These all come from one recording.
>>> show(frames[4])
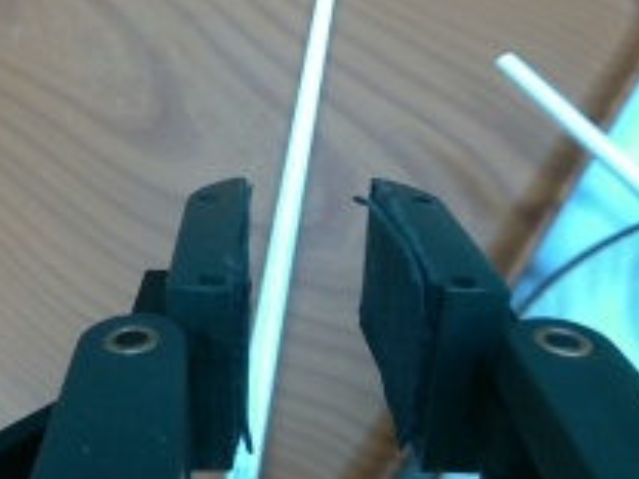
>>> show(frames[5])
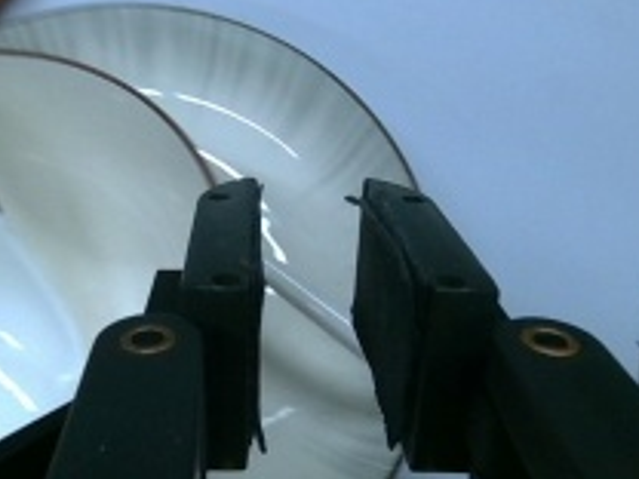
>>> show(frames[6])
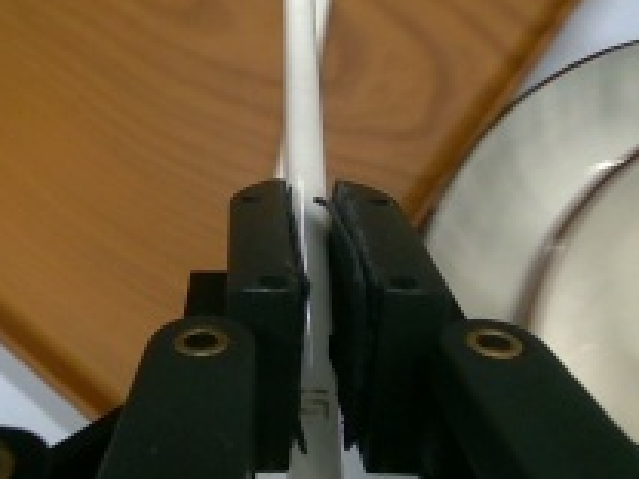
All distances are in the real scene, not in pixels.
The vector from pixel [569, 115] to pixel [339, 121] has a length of 6.3 cm.
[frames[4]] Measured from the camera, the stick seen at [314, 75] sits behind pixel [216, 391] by 11.5 cm.
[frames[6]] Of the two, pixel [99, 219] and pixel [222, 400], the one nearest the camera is pixel [222, 400].
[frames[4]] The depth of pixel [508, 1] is 21.1 cm.
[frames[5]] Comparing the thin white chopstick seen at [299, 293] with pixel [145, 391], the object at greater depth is the thin white chopstick seen at [299, 293].
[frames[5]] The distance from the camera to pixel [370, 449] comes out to 17.2 cm.
